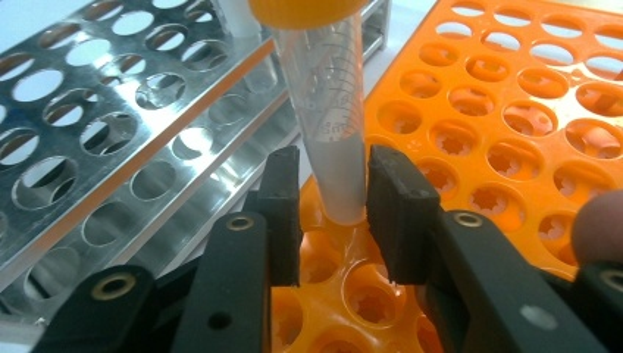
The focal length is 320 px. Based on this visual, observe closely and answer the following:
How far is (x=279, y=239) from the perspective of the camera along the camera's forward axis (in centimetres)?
7.3

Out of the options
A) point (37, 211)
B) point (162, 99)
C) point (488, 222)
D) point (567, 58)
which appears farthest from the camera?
point (567, 58)

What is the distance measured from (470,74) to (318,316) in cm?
12.4

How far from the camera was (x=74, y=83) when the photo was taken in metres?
0.122

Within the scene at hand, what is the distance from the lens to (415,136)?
125 millimetres

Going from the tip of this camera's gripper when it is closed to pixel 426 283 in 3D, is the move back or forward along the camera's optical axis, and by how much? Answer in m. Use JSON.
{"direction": "back", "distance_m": 0.038}

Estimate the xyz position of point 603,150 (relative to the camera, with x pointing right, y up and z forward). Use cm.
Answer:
(10.7, 0.9, 11.6)

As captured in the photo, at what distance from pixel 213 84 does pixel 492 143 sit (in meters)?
0.106

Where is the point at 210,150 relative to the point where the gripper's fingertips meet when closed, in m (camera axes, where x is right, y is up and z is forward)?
(-0.052, 0.017, 0.025)

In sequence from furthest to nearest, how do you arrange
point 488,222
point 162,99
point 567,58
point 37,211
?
point 567,58 > point 162,99 > point 37,211 > point 488,222

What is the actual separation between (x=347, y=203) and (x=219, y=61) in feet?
0.253

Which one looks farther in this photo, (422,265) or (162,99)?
(162,99)

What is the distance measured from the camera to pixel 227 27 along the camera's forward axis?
0.134m

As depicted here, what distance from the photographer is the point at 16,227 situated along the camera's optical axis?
9.0 cm

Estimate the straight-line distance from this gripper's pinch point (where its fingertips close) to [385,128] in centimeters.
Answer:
3.8

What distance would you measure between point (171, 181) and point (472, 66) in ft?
0.469

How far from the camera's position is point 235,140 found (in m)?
0.141

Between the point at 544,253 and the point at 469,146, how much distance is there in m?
0.045

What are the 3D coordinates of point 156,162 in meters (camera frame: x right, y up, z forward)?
(-0.064, 0.006, 0.133)

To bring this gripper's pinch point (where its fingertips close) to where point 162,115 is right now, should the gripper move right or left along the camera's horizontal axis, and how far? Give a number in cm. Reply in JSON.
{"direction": "left", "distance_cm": 6.0}

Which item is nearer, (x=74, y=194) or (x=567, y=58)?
(x=74, y=194)

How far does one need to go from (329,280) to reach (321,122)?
0.180 feet

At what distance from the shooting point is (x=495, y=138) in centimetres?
12.1

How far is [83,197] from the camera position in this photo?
0.094 m

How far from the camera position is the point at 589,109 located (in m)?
0.128

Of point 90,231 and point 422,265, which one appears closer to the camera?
point 422,265

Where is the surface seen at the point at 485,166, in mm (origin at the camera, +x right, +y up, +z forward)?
(63, 3, 115)
